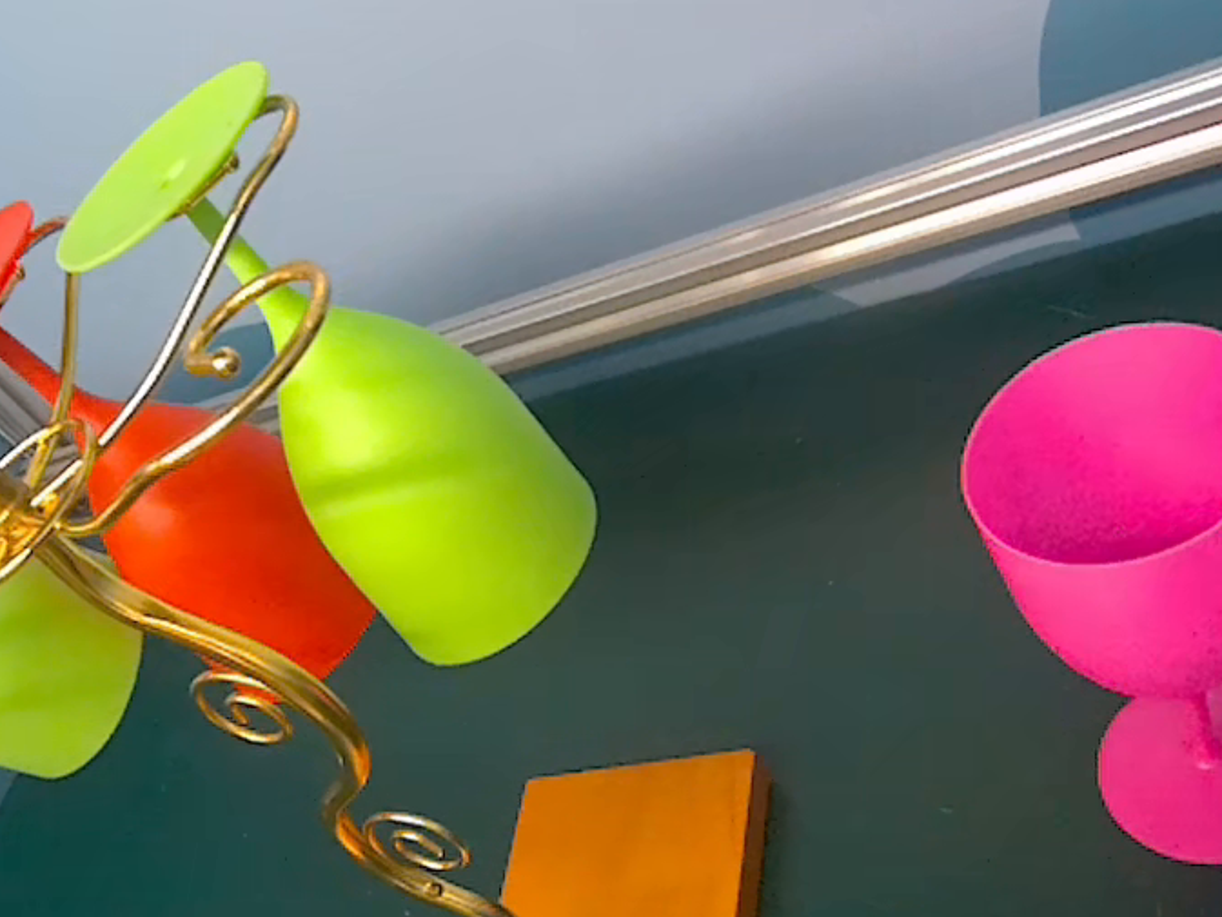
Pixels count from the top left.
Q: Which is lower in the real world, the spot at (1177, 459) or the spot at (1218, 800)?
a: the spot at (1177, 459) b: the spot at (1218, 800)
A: b
